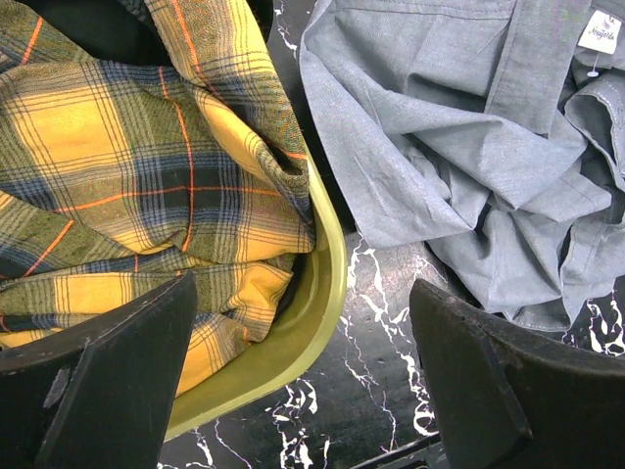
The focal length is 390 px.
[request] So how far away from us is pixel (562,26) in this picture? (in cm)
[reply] 24.6 cm.
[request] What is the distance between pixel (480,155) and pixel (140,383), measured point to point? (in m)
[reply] 0.279 m.
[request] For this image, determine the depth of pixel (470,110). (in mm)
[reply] 310 mm.
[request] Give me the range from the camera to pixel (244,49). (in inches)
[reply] 7.1 in.
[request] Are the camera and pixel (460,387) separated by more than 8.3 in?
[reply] No.
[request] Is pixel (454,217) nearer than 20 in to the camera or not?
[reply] Yes.
